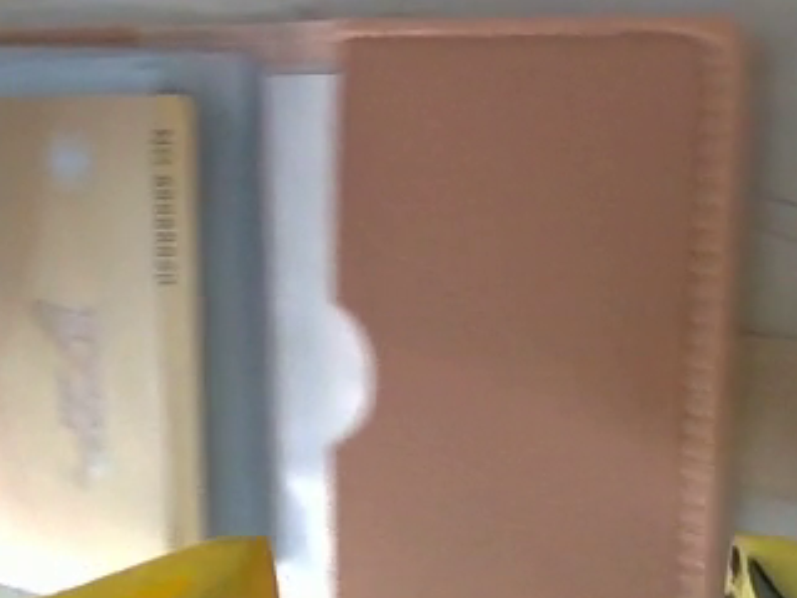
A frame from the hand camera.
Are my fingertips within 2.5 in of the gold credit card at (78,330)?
no
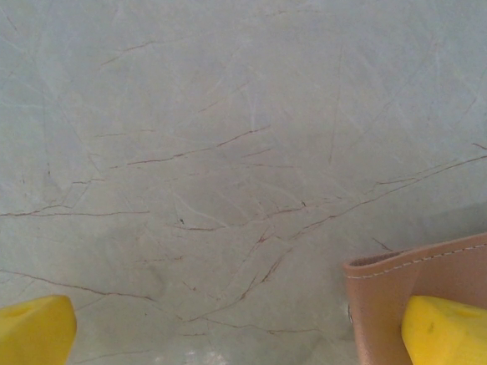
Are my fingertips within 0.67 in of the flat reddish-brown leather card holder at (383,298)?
no
